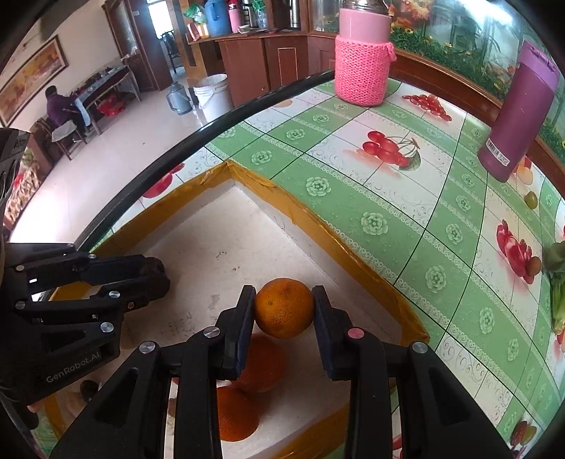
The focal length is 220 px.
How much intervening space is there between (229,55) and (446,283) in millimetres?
1573

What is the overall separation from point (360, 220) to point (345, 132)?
4.74 inches

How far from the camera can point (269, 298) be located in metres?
0.100

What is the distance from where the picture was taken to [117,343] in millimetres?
69

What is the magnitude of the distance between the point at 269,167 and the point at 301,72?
120.9 cm

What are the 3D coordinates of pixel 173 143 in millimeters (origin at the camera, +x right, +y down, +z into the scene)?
(-900, -771, 1540)

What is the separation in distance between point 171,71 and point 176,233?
4364 mm

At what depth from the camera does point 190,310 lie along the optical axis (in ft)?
0.451

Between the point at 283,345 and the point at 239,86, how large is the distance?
5.213 ft

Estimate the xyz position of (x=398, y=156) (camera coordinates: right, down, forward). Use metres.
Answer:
(0.126, -0.085, 0.197)

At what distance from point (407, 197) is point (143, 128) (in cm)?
257.0

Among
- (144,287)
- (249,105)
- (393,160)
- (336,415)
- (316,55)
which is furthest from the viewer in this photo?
(316,55)

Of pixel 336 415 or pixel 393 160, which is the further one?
pixel 393 160

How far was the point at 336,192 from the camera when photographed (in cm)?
17.7

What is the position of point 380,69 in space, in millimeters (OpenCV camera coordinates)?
(128, -214, 195)

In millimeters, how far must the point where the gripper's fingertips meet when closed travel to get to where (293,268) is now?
24

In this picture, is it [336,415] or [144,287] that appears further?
[144,287]

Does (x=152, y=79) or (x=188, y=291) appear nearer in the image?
(x=188, y=291)

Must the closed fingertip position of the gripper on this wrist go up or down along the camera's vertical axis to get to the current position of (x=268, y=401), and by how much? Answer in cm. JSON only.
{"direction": "down", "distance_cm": 6.5}

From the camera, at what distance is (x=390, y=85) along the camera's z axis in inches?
11.48

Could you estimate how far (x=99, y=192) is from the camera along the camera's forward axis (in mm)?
1397

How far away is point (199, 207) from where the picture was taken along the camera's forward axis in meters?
0.176

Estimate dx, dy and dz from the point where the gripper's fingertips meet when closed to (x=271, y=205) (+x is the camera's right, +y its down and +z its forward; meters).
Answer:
(-0.008, -0.057, 0.020)

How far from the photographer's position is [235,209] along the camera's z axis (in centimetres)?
17.4

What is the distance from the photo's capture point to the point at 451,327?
11.2 cm

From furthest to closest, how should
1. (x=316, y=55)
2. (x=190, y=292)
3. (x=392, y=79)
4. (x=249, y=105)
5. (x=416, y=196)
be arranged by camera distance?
1. (x=316, y=55)
2. (x=392, y=79)
3. (x=249, y=105)
4. (x=416, y=196)
5. (x=190, y=292)

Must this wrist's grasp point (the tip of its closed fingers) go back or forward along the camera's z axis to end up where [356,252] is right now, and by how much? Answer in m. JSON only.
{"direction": "forward", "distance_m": 0.020}
